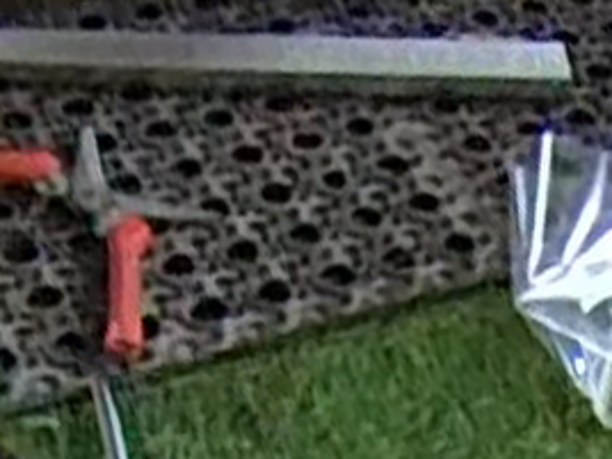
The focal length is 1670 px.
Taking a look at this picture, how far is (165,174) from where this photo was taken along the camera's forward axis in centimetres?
91.8

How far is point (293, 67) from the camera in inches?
39.11

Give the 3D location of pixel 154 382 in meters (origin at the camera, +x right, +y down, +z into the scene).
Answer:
(-0.072, 0.072, 0.785)

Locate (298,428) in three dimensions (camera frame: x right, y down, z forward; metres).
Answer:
(-0.004, 0.095, 0.796)

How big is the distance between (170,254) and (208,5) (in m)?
0.227

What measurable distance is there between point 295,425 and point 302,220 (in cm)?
14.5

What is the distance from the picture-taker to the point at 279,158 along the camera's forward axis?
0.944 m

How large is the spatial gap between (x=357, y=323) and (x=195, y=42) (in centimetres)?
24.1

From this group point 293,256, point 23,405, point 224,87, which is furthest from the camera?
point 224,87

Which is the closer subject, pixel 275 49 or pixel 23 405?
pixel 23 405

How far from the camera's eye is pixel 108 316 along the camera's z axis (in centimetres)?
81.2

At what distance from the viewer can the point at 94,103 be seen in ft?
3.118

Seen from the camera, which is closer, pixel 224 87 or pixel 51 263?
pixel 51 263

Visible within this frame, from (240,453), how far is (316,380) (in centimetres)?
5.6

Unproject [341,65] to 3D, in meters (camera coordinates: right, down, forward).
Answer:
(0.021, -0.098, 1.003)

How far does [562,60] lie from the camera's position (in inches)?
41.37

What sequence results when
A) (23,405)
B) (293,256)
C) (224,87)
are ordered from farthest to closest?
(224,87)
(293,256)
(23,405)

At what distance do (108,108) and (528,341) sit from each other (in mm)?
274

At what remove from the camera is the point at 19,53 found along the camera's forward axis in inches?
37.37

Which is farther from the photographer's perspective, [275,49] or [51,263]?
[275,49]

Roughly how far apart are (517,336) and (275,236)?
0.451 feet

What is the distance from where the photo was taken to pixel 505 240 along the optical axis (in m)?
0.902

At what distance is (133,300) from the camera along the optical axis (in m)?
0.827
